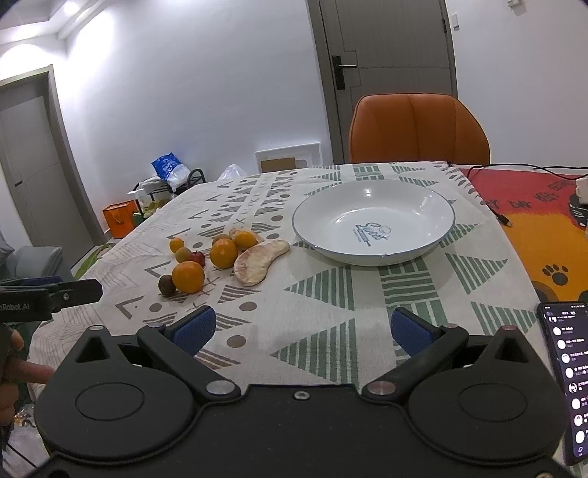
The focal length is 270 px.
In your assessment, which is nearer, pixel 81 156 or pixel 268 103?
pixel 268 103

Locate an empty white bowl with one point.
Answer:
(312, 235)

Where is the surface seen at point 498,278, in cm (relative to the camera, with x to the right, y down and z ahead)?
(21.5, 3.8, 24.2)

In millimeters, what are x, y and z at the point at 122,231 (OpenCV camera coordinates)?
(-1756, -109, 2279)

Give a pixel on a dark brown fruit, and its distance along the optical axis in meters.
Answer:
(167, 285), 0.311 meters

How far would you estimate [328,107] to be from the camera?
162.7 centimetres

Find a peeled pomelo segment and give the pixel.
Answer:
(257, 265)

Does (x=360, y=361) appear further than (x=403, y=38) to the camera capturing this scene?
No

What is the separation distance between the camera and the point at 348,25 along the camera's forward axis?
1.300 metres

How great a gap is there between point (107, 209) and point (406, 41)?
9.437 feet

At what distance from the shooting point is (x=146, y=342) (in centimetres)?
7.2

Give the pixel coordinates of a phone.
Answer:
(567, 375)

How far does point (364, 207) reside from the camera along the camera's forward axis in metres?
0.409

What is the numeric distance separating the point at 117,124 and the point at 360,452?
268.5 centimetres

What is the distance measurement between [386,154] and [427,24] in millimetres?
1295

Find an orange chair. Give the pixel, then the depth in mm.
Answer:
(419,128), 792 mm

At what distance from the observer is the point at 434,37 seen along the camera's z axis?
122.4 centimetres

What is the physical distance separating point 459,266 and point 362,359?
0.163 metres

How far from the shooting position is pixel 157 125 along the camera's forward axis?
1.844 metres

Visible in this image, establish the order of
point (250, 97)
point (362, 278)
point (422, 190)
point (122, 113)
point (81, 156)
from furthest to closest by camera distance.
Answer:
point (81, 156) → point (122, 113) → point (250, 97) → point (422, 190) → point (362, 278)

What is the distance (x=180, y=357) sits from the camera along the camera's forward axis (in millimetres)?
67

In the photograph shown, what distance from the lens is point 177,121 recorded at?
181.3 centimetres
